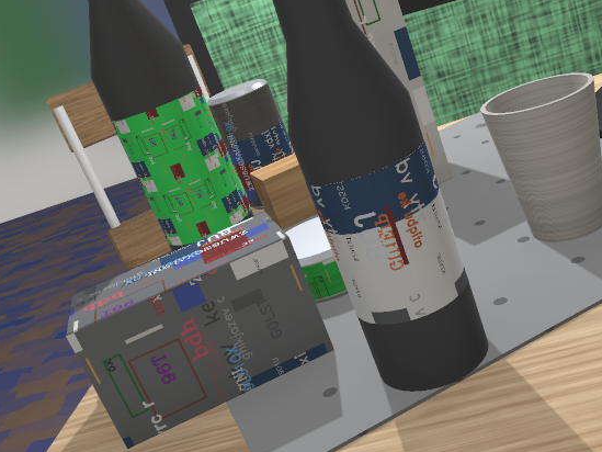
What's the depth of the box seen at 196,328 in this frame?
(A) 831 mm
(B) 408 mm
Answer:
B
Quick one: the can seen at 250,131 nearer the lens than the spot at 378,156?
(A) No
(B) Yes
Answer:
A
How far off is the spot at 154,359 from whoever took this picture?
(A) 406 mm
(B) 185 mm
Answer:
A
Is the cup seen at 552,154 less than 290 mm away from where the picture was taken?
(A) Yes
(B) No
Answer:
B
Which is the more distant of the bottle seen at 367,169 and the spot at 101,356?
(A) the spot at 101,356
(B) the bottle seen at 367,169
Answer:
A
Measure how far the box seen at 196,328 and the can seen at 250,131 are from each other.
(A) 163 mm
(B) 357 mm
Answer:
B
Quick one: depth of the spot at 229,275?
(A) 665 mm
(B) 406 mm
Answer:
B
Taking depth into account, what's the distance between the spot at 418,22 and the bottle seen at 367,169?
(A) 435 mm
(B) 767 mm
Answer:
B
